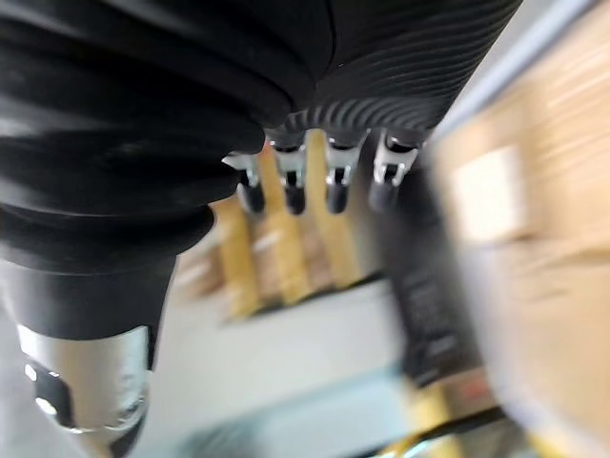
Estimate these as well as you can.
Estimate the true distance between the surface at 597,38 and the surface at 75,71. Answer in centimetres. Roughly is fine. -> about 37 centimetres
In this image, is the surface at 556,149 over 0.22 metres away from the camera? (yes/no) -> yes
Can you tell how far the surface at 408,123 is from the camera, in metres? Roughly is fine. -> about 0.09 metres
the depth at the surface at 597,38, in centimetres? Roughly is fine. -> about 23 centimetres
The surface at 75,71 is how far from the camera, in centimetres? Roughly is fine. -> about 4 centimetres
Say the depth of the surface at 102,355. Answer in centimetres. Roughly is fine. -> about 7 centimetres
